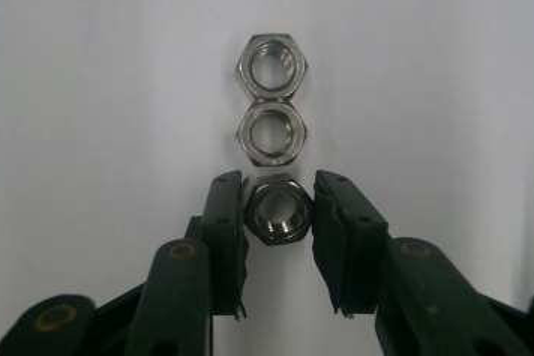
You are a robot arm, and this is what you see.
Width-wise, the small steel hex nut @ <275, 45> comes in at 2.2 cm.
